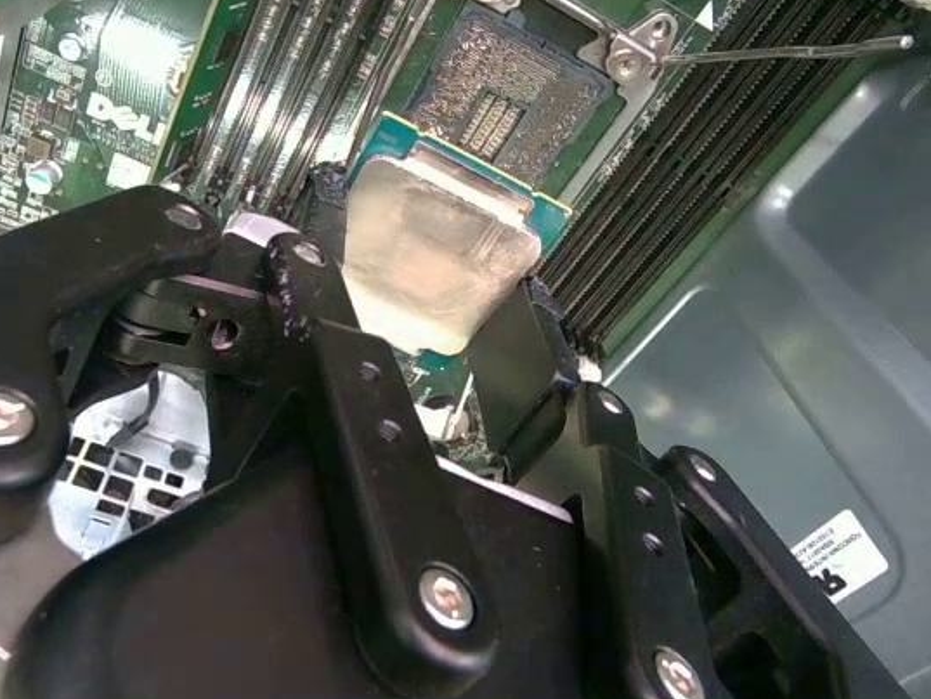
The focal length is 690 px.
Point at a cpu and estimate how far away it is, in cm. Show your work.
Position in the image: (439, 243)
Opposite edges: (345, 202), (507, 291)
Apparent size = sqrt((507 - 345)^2 + (291 - 202)^2) = 185 px
Actual size: about 4.1 cm
Depth = focal length * actual size / apparent size = 690 * 4.1 / 185 = 15.3 cm
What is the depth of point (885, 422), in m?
0.16
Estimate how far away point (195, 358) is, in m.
0.10
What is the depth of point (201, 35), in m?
0.17
